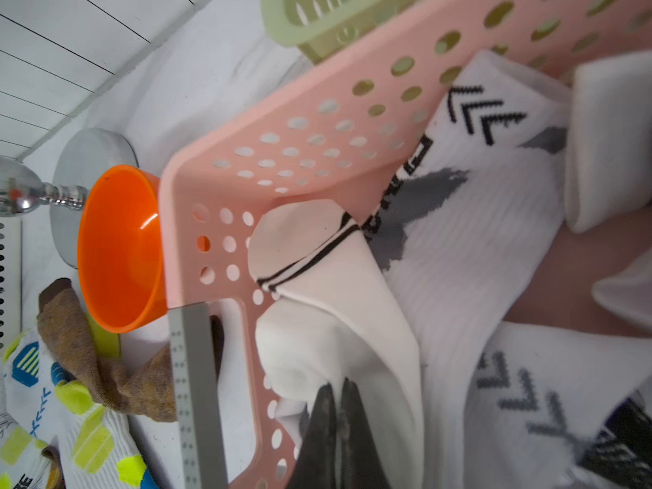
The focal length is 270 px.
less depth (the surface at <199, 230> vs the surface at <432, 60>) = the surface at <432, 60>
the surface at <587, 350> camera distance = 76 millimetres
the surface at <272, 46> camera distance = 216 millimetres
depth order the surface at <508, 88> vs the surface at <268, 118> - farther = the surface at <268, 118>
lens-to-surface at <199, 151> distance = 125 millimetres
